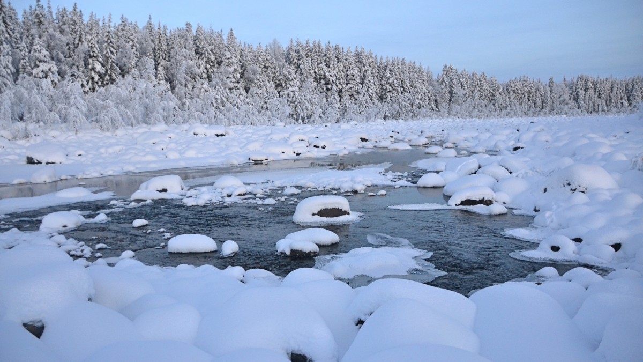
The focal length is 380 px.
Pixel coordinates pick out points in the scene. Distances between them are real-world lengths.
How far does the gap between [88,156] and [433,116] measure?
5603cm

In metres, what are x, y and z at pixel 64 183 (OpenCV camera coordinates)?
(-10.03, 0.08, 14.76)

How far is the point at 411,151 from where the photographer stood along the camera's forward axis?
24984 millimetres

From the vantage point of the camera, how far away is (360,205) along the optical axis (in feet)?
35.0

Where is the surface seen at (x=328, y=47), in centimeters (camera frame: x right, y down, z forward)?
(107, -1969, 5591)

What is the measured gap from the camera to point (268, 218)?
9375 millimetres

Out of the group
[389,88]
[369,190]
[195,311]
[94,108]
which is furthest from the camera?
[389,88]

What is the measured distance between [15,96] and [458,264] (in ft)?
98.4

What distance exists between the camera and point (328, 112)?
4919 cm

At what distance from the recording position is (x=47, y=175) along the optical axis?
49.6ft

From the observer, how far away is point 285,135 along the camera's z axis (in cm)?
2884

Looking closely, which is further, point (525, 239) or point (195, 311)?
point (525, 239)

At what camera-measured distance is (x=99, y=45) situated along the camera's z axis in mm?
37719

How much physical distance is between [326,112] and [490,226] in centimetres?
4247

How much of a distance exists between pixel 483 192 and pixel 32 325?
991 cm

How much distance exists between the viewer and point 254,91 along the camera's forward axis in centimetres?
4497

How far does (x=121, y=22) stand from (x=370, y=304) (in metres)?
47.3

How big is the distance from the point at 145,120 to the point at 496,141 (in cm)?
2672

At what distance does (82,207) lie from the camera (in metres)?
10.7

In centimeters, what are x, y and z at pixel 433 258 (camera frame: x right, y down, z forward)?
(197, 136, 664)

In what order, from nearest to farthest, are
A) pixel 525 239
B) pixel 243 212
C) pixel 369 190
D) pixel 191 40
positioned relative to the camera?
pixel 525 239 → pixel 243 212 → pixel 369 190 → pixel 191 40

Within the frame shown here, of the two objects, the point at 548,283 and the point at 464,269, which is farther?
the point at 464,269

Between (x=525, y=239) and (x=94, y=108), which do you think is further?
(x=94, y=108)
